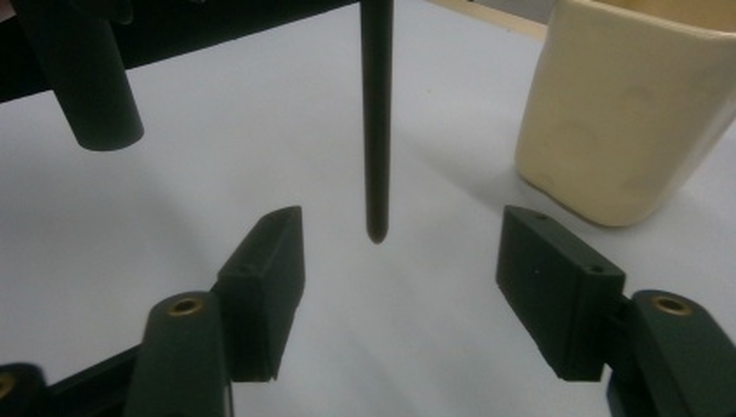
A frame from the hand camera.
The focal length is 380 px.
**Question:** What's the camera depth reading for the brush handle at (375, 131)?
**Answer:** 0.095 m.

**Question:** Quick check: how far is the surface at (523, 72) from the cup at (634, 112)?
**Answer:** 0.204 m.

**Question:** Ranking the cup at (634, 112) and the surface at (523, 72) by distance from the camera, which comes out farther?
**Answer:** The surface at (523, 72).

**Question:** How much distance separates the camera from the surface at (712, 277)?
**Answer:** 0.199 m.

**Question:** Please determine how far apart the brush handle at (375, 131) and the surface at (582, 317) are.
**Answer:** 0.060 m.

